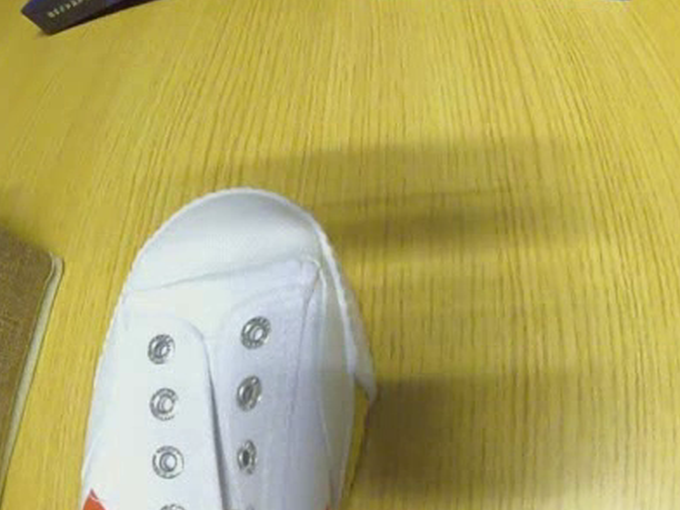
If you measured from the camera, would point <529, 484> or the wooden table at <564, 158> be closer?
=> The closer one is point <529, 484>.
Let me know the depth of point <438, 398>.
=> 173 mm from the camera.
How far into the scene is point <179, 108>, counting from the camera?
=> Point <179, 108> sits about 290 mm away.
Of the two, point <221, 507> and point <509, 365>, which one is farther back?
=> Point <509, 365> is deeper.
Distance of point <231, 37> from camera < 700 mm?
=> Yep
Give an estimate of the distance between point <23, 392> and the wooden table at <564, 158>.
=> Roughly 249 mm.
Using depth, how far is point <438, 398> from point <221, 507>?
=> They're about 78 mm apart.
